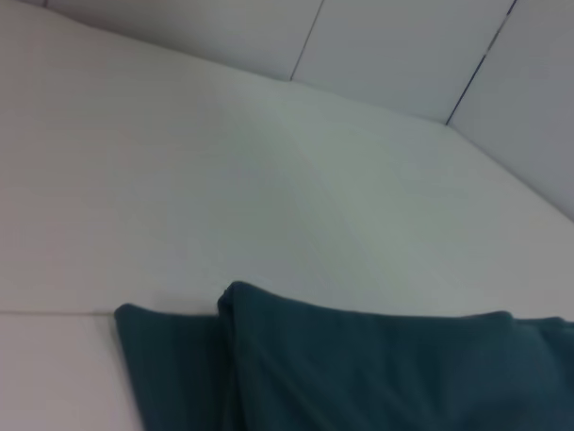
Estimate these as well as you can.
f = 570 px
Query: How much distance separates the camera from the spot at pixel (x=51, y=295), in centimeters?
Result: 34.1 centimeters.
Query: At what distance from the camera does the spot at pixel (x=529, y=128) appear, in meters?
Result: 1.039 meters.
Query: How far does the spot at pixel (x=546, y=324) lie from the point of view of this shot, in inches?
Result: 21.7 inches.
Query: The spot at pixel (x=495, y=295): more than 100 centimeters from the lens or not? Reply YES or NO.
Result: NO.
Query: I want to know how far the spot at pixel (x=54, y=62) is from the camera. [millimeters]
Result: 641 millimeters.
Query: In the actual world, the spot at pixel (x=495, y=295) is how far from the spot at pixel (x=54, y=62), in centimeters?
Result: 53.5 centimeters.
